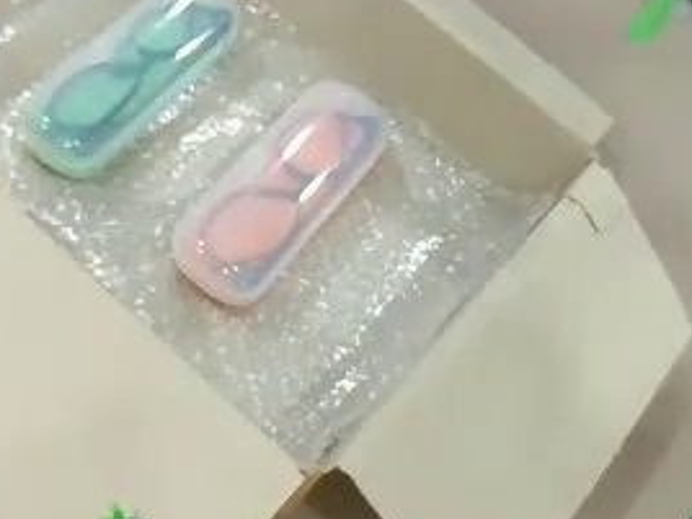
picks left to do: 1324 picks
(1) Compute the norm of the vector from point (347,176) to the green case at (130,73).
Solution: 14.7cm
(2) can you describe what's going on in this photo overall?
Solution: an open cardboard box is seen from above, with shiny clear bubble wrap inside it. two translucent oblong cases, one green and one pink, lie on the wrap. small bright green bits show near the edges of the picture.
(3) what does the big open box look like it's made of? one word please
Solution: cardboard
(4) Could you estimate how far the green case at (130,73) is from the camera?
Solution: 54.1cm
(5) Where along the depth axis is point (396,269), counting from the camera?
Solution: 56.1cm
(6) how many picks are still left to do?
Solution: there are 1324 picks left to do.
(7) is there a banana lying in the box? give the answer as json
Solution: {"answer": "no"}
